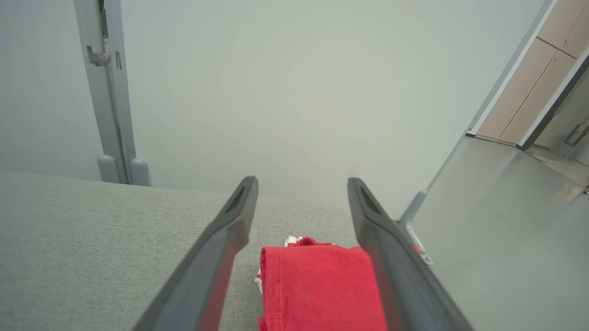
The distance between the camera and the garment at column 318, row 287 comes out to 8.2 in.
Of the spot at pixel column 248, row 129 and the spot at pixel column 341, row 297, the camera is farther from the spot at pixel column 248, row 129.
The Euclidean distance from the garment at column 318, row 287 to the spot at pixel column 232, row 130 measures 18.9 in.
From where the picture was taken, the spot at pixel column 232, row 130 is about 23.6 in away.
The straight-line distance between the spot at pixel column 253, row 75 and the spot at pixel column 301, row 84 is 4.7 in.
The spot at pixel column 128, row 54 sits 18.6 in from the camera.
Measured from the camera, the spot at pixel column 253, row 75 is 21.1 in away.
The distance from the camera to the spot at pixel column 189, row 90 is 20.9 in.
